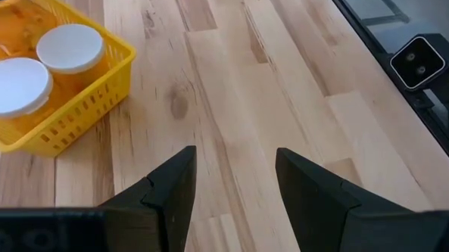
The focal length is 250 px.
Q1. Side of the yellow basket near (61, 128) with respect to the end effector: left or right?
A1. left

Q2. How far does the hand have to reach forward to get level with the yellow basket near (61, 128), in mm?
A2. 69

